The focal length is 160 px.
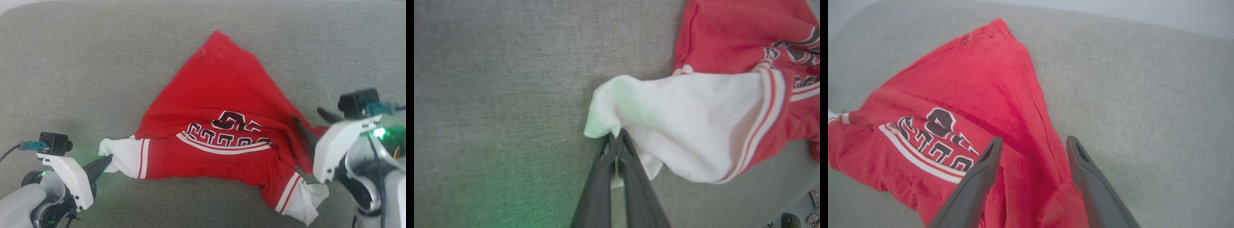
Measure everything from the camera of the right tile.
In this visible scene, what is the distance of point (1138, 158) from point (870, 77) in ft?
1.415

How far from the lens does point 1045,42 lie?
0.799 feet

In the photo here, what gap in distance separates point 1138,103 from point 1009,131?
162 millimetres

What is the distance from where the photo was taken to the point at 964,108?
208 millimetres

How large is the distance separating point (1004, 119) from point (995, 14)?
0.711ft

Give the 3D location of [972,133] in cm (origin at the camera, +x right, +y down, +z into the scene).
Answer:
(-6.7, 2.2, 17.9)

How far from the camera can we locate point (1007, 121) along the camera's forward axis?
0.193 metres

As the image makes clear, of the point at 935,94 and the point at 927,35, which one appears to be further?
the point at 927,35

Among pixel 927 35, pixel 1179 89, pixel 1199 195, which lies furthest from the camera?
pixel 927 35

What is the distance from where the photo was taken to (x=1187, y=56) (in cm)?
21.8

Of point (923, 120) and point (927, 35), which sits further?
point (927, 35)

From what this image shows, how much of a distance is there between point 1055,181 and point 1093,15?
0.275 meters

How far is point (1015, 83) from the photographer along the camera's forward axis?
20.8cm

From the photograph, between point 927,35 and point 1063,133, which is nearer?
point 1063,133

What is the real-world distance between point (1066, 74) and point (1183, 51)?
18.3 centimetres

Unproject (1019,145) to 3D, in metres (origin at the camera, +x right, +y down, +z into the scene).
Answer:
(-0.013, 0.038, 0.182)

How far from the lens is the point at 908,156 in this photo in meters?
0.190

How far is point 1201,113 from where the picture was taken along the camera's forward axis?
18.2cm

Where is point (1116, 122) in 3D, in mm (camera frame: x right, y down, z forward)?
(101, 11, 185)

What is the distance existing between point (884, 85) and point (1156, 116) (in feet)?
1.282

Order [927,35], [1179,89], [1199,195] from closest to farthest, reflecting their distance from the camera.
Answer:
[1199,195] → [1179,89] → [927,35]

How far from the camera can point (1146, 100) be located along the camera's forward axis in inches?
7.59

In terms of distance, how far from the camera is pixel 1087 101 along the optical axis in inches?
7.76
